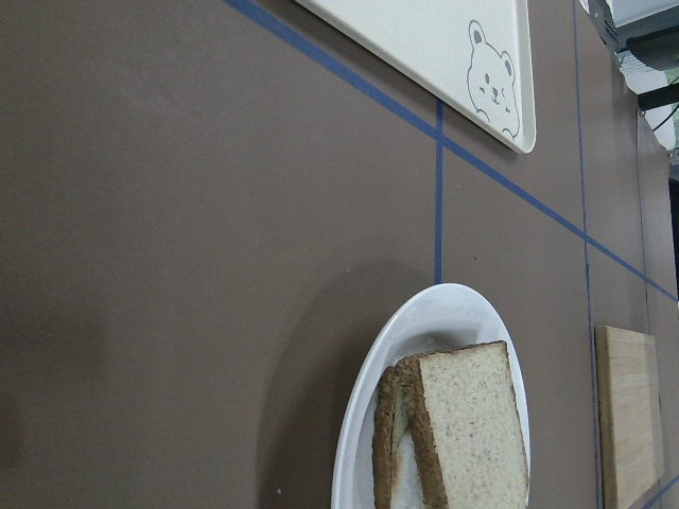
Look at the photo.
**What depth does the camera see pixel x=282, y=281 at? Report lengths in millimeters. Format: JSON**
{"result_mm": 260}

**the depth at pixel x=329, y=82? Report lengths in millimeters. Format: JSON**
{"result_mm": 303}

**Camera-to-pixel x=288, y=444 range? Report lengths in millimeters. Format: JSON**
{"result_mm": 253}

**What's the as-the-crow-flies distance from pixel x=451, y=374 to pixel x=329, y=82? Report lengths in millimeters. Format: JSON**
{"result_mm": 192}

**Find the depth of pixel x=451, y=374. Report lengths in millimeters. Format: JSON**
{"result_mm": 293}

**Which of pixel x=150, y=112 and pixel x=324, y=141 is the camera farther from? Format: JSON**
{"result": "pixel x=324, y=141"}

